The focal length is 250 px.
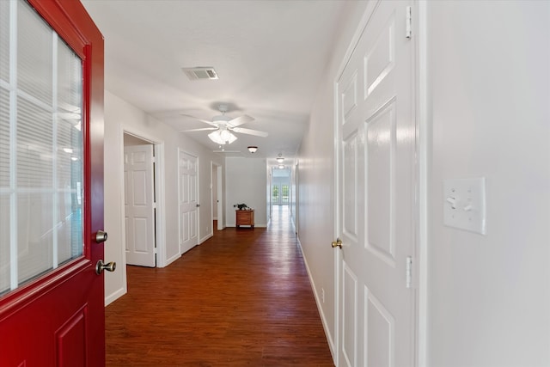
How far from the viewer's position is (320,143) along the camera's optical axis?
2.47 m

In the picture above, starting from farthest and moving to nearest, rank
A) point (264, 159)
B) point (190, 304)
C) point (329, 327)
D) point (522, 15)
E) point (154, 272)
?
point (264, 159), point (154, 272), point (190, 304), point (329, 327), point (522, 15)

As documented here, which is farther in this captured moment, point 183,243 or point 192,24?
point 183,243

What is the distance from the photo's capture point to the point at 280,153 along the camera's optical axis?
6848mm

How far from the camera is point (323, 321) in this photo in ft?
7.43

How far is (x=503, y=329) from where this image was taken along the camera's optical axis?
1.53ft

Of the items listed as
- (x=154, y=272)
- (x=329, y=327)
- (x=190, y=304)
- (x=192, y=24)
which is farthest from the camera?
(x=154, y=272)

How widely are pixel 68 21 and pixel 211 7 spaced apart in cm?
76

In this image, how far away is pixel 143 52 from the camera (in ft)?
6.23

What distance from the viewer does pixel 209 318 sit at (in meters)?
2.43

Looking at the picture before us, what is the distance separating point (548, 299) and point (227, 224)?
8029mm

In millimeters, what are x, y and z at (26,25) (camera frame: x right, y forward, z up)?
(-781, 775, 496)

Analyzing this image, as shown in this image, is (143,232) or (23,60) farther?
(143,232)

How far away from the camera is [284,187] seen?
17.4 metres

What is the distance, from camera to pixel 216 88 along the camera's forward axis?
2566 mm

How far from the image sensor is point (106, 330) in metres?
2.24

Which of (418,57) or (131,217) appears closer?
(418,57)

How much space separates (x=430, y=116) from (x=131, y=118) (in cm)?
341

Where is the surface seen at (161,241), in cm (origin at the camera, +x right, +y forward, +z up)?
(-180, 394, -92)

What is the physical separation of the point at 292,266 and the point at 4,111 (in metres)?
3.78

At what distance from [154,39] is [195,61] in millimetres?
358

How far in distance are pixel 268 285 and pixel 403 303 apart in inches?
103

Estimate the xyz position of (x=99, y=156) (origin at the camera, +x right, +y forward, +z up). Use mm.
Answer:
(-822, 1155, 125)
